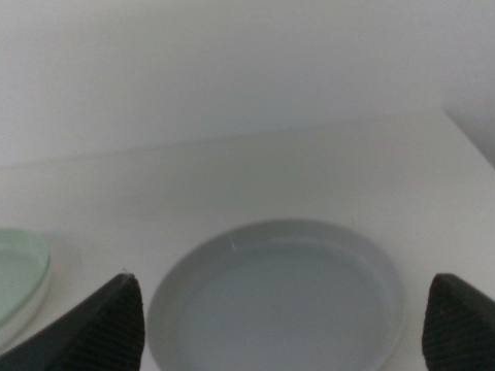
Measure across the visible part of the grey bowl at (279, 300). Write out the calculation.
Real size ≈ 18.3 cm
Opposite edges: (155, 295), (404, 295)
Size in the image = 404 − 155 = 249 px
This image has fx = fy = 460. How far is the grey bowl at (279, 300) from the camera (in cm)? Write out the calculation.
Distance from the camera = focal length × real size ÷ size in the image = 460 × 18.3 ÷ 249 = 33.8 cm
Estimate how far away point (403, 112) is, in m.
0.63
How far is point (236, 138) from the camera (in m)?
0.64
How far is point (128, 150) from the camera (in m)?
0.65
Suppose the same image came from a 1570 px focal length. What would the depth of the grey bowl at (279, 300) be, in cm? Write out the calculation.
Distance from the camera = focal length × real size ÷ size in the image = 1570 × 18.3 ÷ 249 = 115.4 cm
